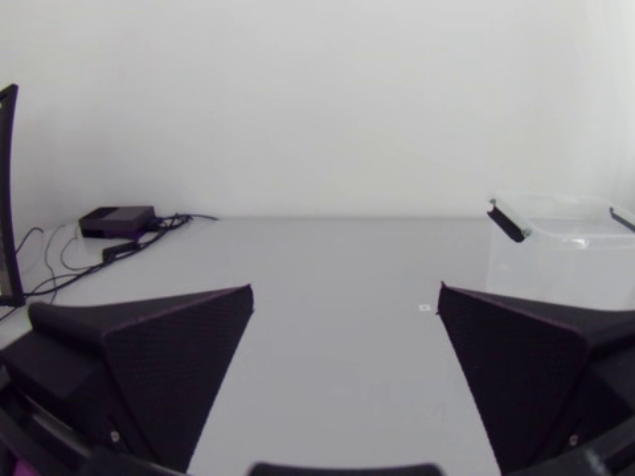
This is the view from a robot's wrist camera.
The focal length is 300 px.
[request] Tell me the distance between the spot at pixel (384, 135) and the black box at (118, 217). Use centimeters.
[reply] approximately 74.2cm
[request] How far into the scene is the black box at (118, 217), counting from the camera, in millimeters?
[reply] approximately 696mm
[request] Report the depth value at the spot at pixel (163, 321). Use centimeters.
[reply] approximately 6.1cm
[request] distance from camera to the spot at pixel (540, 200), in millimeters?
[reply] approximately 399mm
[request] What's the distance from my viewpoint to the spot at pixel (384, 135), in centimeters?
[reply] approximately 68.9cm
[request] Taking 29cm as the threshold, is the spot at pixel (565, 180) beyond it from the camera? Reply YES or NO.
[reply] YES
